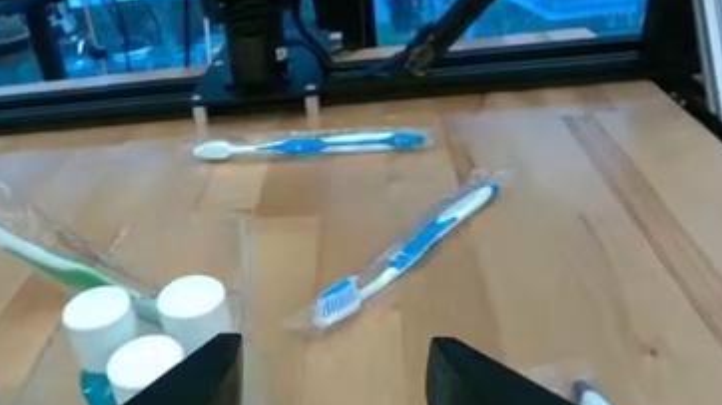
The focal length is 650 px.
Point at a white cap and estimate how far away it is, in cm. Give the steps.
Pixel: (140, 362)
Edges: (112, 382), (170, 340)
Size in pixels = √((170 − 112)² + (382 − 340)²) = 72 px
Actual size ≈ 2.1 cm
Depth = focal length × actual size / size in pixels = 650 × 2.1 / 72 = 19.0 cm
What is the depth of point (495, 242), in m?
0.383
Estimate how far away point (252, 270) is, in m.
0.393
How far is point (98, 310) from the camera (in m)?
0.211
